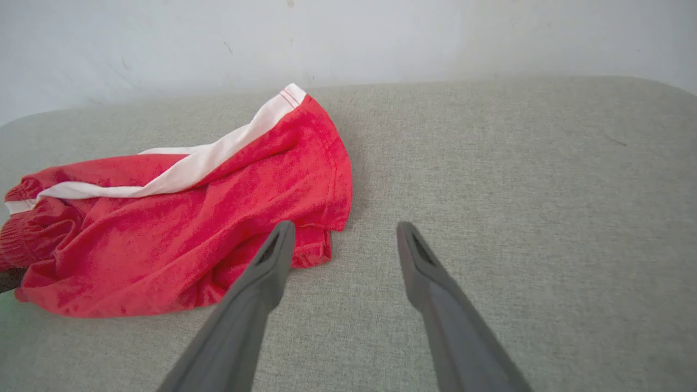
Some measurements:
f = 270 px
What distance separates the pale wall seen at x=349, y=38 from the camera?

37.1 centimeters

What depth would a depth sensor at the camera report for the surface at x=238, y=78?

46.1 centimeters

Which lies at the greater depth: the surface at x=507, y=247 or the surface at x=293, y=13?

the surface at x=293, y=13

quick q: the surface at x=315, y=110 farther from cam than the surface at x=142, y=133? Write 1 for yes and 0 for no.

0

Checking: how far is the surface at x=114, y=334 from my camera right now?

18.1 centimeters

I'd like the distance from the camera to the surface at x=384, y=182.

21.5 centimeters

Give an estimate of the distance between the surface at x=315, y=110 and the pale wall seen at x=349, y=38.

20.4 centimeters

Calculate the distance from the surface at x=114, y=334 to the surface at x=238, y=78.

41.1 centimeters

